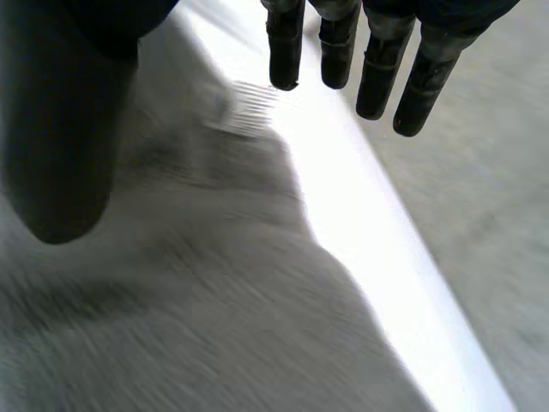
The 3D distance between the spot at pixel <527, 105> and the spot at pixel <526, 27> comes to 13.5 centimetres.
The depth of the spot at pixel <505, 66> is 57.1 centimetres.
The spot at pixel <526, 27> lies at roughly 55.9 centimetres from the camera.
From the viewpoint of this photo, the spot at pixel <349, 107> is 74.0 centimetres away.
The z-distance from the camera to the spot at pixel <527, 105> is 54.5 centimetres.
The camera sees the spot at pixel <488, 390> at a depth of 47.8 centimetres.
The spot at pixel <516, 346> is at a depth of 51.7 centimetres.
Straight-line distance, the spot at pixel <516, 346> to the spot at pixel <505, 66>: 45.8 centimetres.
